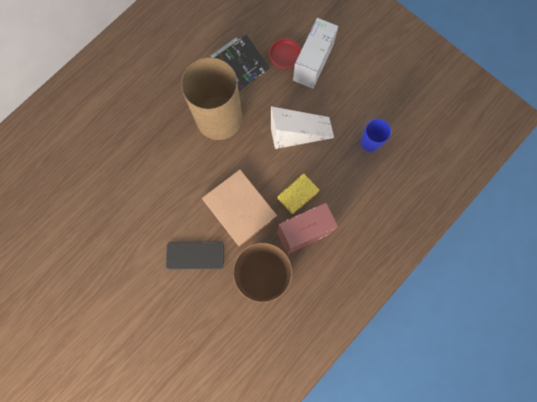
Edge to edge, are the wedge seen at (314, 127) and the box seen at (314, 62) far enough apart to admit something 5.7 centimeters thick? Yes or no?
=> Yes
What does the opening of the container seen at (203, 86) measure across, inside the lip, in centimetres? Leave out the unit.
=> 12.0
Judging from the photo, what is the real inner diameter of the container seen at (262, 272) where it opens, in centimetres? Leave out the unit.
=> 11.7
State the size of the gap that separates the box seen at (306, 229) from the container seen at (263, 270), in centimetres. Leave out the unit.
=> 1.8
